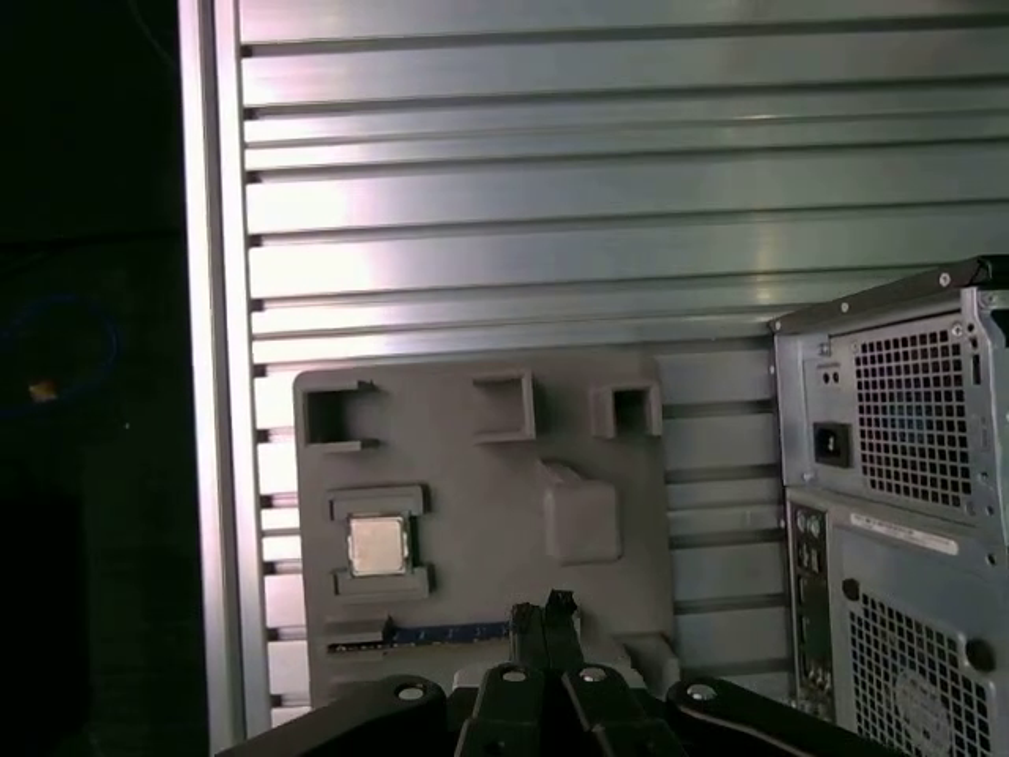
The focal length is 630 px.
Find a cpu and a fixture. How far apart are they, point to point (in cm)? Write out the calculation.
Cpu: at (379, 543), depth ≈ 36.0 cm
Fixture: at (487, 473), depth ≈ 37.5 cm
Gap in the image plane ≈ 7.3 cm
Depth gap = 37.5 − 36.0 = 1.5 cm
Distance = √(gap in the image plane² + depth gap²) = √(7.3² + 1.5²) = 7.5 cm
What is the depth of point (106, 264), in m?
1.241
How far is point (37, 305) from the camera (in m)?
1.235
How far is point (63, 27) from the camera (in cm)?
125.9
